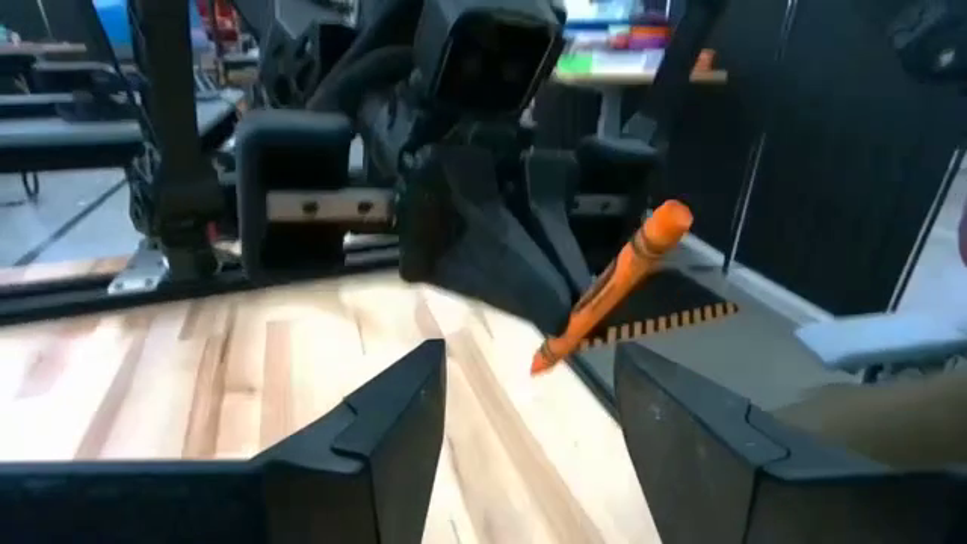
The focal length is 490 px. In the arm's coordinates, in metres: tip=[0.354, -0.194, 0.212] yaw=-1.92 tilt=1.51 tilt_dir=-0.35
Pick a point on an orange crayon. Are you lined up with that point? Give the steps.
Orange crayon: pixel (662, 228)
Going straight down, the gripper lands: below the picture
Error right in the picture ≈ 0.030 m
Error up in the picture ≈ 0.016 m
Picture right, in the arm's axes = (cos(yaw), sin(yaw)) = (cos(-1.92), sin(-1.92)) = (-0.342, -0.940)
Picture up, in the arm's axes = (-sin(yaw), cos(yaw)) = (0.940, -0.342)
Move = error right × picture right + error up × picture up = 0.030 × (-0.342, -0.940) + 0.016 × (0.940, -0.342) = (0.005, -0.034) m
Target = tip + move = (0.354, -0.194) + (0.005, -0.034) = (0.359, -0.228) m
Distance to move = √(0.005² + (-0.034)²) = 0.034 m
Lined up (within 0.02 m)? 0.034 ≥ 0.02, so no
